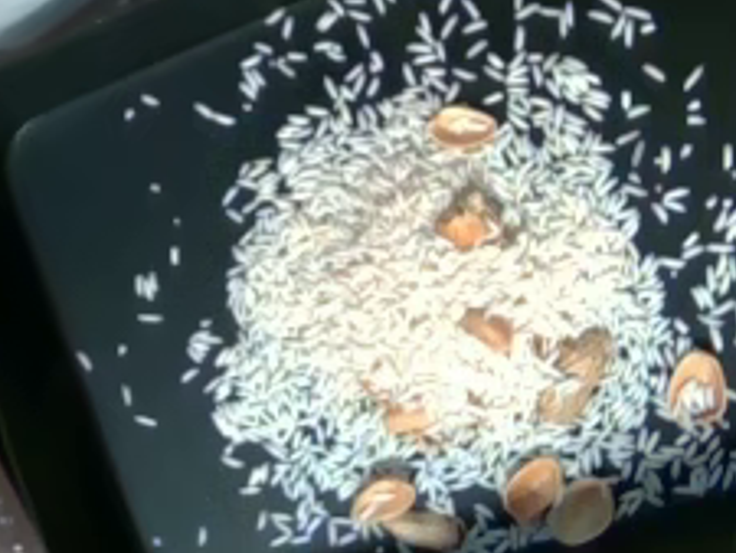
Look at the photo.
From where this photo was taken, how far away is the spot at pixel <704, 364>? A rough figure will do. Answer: About 30 cm from the camera.
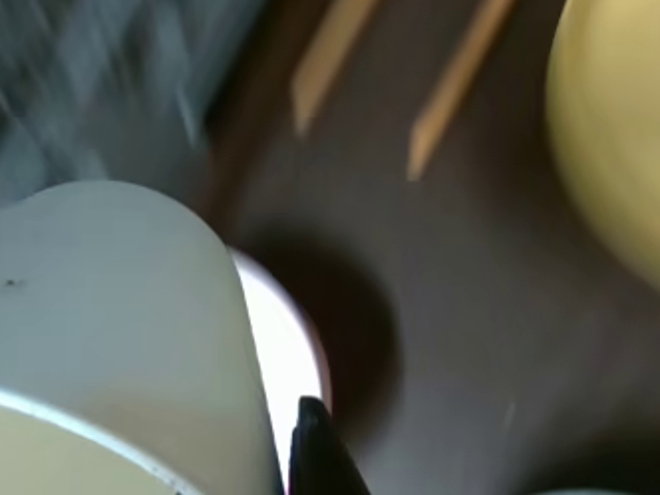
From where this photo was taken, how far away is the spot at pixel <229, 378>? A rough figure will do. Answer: About 9 cm from the camera.
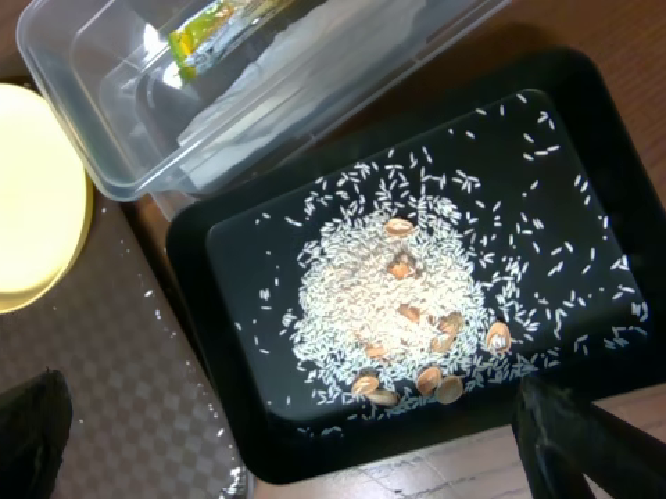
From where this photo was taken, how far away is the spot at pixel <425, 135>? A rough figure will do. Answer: About 30 cm from the camera.
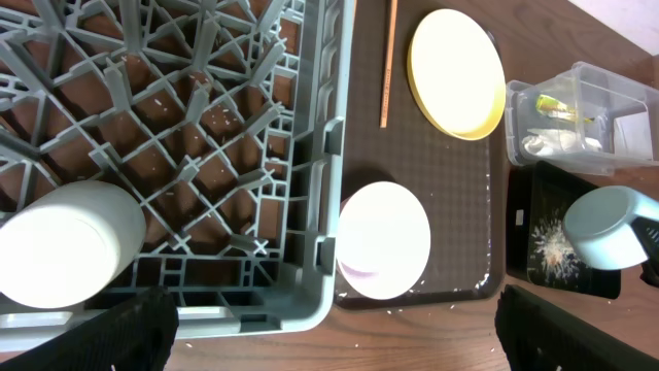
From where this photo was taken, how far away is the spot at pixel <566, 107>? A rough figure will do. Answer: About 47 cm from the camera.
